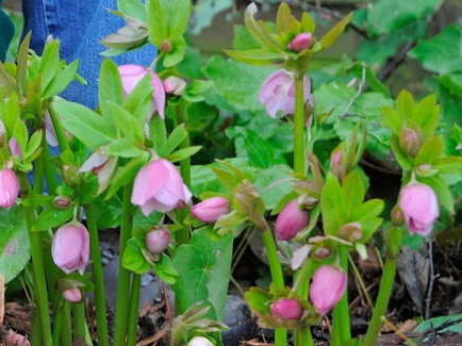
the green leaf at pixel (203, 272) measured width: 47 mm
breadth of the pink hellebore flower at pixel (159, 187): 44 mm
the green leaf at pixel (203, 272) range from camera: 1034 mm
